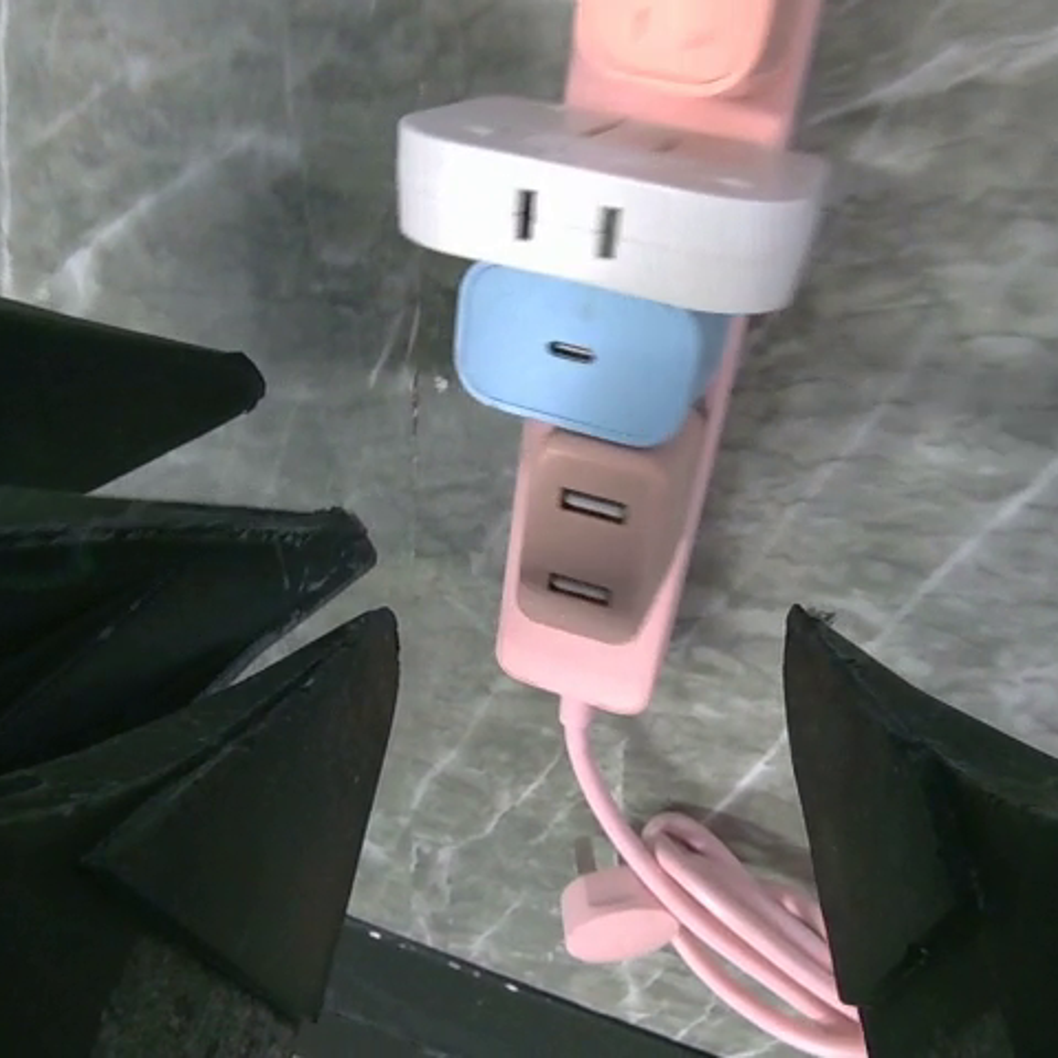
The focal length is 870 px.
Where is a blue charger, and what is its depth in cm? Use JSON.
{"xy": [591, 362], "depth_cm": 14.7}
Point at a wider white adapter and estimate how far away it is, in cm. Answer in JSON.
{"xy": [679, 219], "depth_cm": 11.9}
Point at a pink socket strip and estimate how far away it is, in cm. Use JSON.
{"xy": [715, 67], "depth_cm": 12.3}
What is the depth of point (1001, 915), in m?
0.06
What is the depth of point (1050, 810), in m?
0.07
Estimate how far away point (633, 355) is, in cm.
14.5
